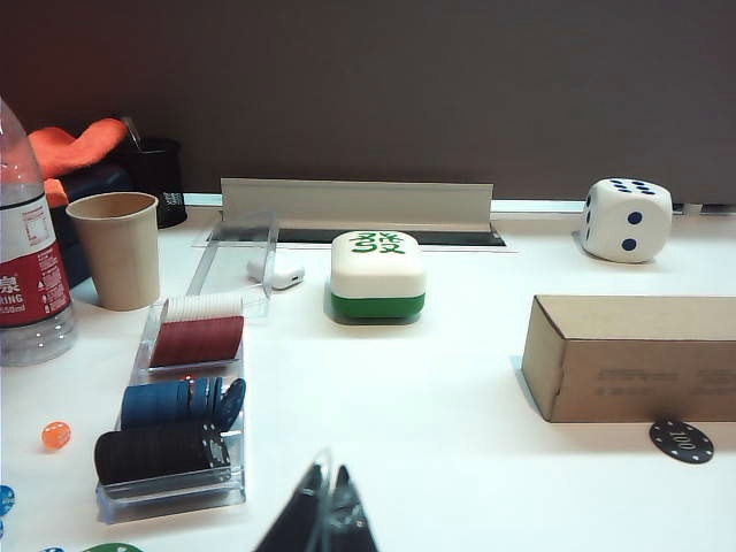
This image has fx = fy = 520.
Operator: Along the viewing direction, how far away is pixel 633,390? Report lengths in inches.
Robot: 14 inches
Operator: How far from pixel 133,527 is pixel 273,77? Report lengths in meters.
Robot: 0.55 meters
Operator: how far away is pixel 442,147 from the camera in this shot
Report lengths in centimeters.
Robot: 72 centimeters
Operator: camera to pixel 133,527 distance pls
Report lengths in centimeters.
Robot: 28 centimeters
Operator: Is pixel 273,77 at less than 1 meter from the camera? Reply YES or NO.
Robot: YES
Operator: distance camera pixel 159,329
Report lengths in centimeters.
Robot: 41 centimeters
